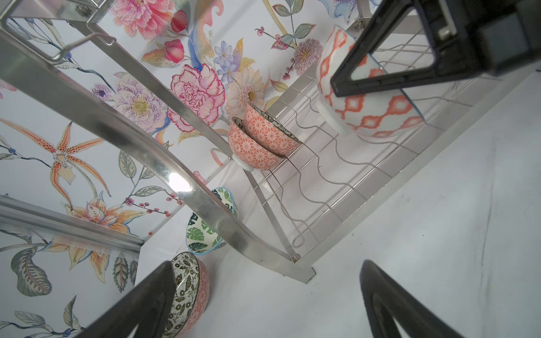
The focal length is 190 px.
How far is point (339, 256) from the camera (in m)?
0.251
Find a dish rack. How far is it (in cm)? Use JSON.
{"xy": [341, 174], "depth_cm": 30.9}
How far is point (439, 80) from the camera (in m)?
0.095
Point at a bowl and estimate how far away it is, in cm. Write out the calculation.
Position in the image: (263, 128)
Edge pixels: (245, 114), (292, 151)
Span in pixels = √((292 − 245)² + (151 − 114)²) = 60 px
Actual span ≈ 9.6 cm
Distance = focal length × actual span ÷ span in pixels = 190 × 9.6 ÷ 60 = 30.4 cm
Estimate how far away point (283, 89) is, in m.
0.524
